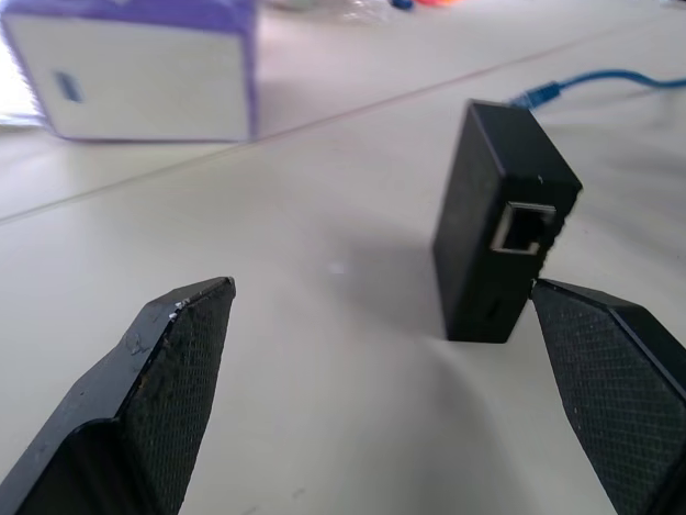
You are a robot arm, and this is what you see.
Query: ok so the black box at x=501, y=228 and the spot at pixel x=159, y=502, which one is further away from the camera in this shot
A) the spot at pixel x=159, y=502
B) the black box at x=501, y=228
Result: B
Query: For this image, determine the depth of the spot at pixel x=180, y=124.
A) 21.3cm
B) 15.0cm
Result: A
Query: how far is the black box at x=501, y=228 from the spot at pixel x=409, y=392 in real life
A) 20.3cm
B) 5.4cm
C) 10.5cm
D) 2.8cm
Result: B
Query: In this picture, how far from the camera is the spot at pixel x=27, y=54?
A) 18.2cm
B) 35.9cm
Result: A
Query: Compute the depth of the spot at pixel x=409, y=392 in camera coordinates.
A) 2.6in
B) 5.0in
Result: B
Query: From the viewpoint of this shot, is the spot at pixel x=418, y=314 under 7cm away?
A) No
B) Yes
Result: A
